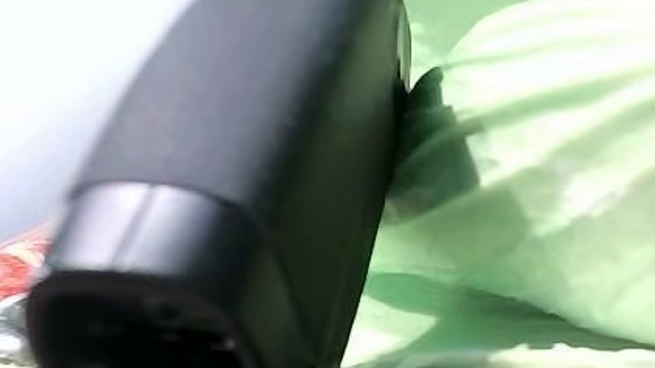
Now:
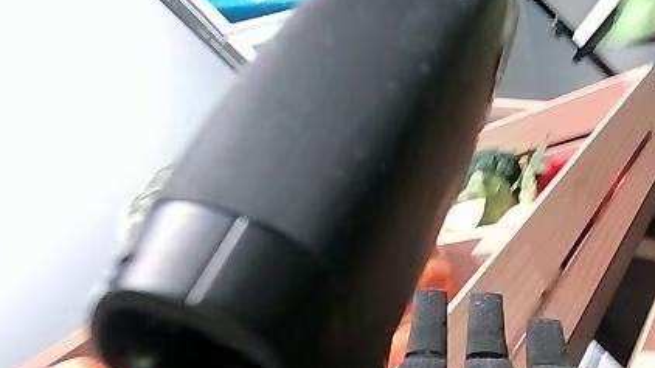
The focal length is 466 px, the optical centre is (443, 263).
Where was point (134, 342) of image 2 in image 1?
on the gripper
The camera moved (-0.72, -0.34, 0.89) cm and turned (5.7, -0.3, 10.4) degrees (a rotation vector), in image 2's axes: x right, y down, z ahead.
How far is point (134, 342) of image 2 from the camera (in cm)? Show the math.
Match in image 1: it moves with the camera, so can't triangulate
Depth ≈ 5.4 cm
